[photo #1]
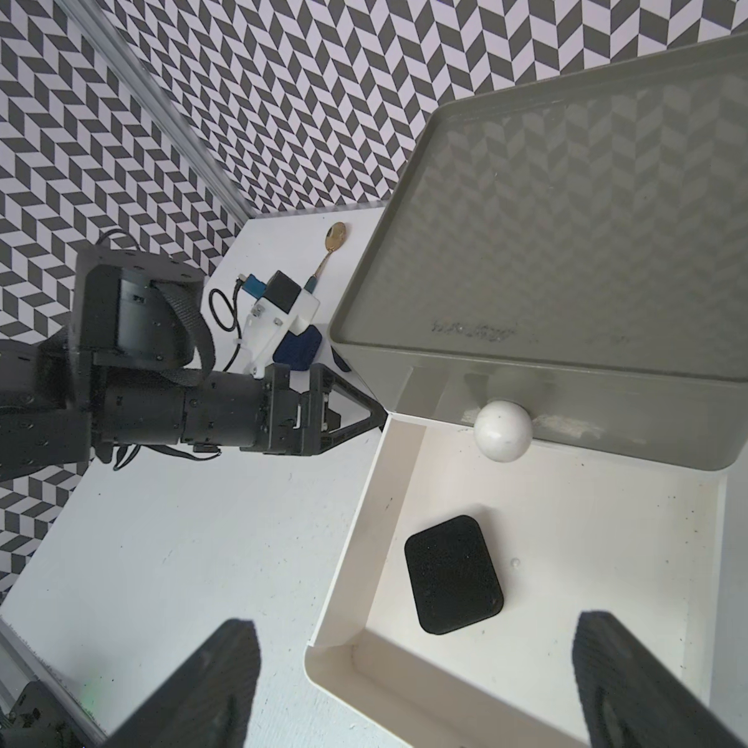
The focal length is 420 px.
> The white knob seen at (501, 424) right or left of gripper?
right
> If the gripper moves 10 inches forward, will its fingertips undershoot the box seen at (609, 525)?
no
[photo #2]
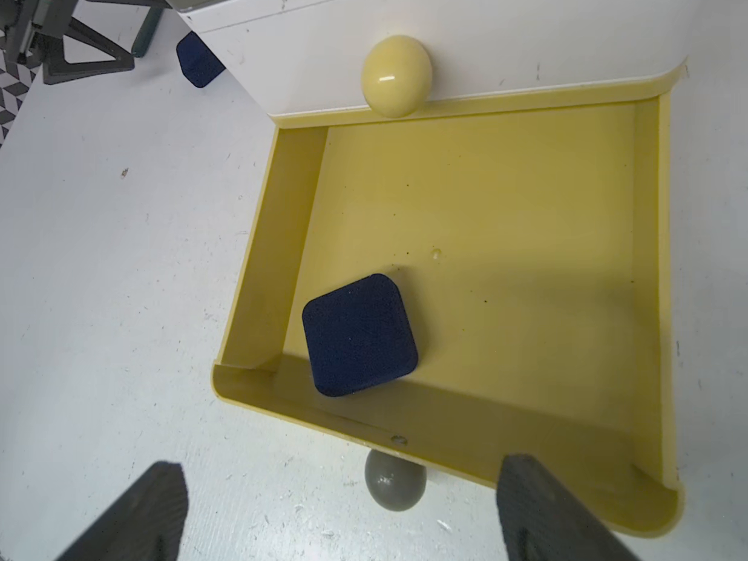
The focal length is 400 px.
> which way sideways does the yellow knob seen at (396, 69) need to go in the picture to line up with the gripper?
left
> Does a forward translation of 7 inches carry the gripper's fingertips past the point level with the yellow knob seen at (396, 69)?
yes
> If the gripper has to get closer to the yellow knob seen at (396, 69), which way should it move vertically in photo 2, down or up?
up
